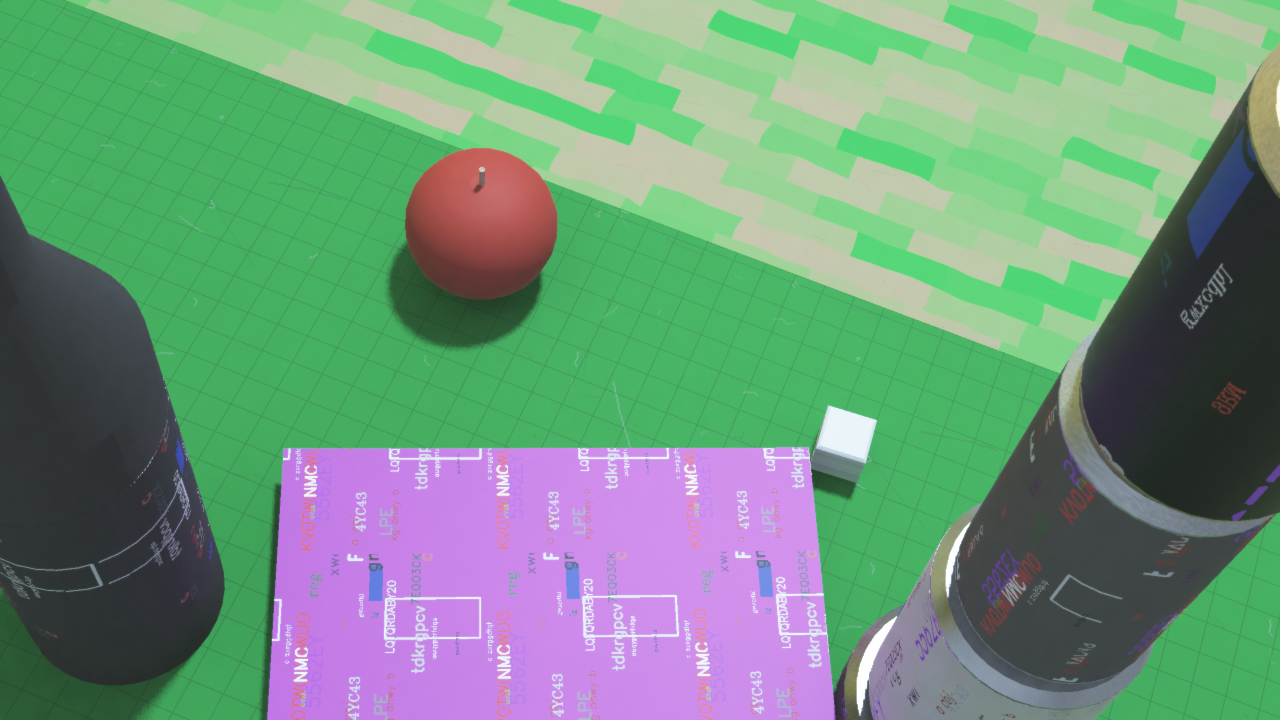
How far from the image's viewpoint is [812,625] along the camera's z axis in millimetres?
688

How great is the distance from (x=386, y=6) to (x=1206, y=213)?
152.5 cm

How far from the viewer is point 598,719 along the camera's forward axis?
0.663 meters

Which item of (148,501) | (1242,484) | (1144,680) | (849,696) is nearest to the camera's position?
(1242,484)

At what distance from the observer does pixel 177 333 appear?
29.48 inches

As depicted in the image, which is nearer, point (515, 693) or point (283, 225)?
point (515, 693)

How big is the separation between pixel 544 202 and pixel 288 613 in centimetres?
19.8

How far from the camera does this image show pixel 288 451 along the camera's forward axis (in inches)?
27.79

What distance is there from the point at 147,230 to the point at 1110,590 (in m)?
0.463

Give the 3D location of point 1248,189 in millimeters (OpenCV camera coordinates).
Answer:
(123, -34, 358)

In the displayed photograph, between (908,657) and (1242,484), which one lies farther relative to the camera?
(908,657)

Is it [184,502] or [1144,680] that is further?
[1144,680]

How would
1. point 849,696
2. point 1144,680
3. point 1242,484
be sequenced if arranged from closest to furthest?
point 1242,484
point 849,696
point 1144,680

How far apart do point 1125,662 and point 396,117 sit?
1314 mm

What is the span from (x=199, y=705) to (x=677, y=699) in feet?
0.594

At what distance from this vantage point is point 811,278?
5.570 feet

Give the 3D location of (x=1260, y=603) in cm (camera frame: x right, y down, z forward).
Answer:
(25.5, 10.0, 72.9)

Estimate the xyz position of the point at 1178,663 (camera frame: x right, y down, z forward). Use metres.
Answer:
(0.216, 0.122, 0.713)

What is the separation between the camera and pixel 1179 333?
397 millimetres

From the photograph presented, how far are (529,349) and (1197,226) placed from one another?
0.414 m

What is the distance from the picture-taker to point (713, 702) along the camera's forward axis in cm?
67.0

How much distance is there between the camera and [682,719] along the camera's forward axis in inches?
26.20

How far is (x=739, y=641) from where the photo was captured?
0.683 metres
